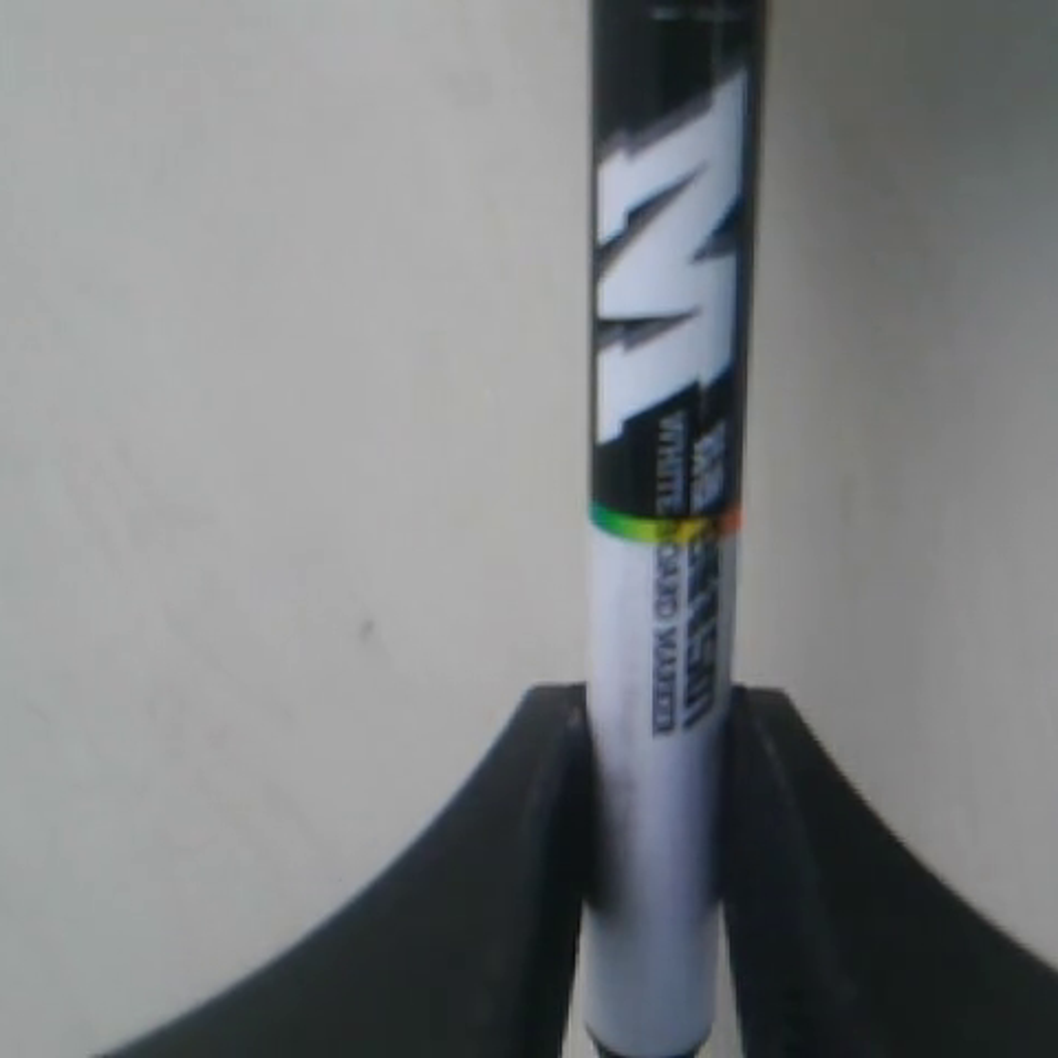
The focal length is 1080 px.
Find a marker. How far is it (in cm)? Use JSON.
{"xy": [675, 67], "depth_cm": 8.2}
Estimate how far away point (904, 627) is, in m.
0.152
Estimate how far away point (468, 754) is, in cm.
16.5
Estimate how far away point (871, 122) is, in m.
0.132
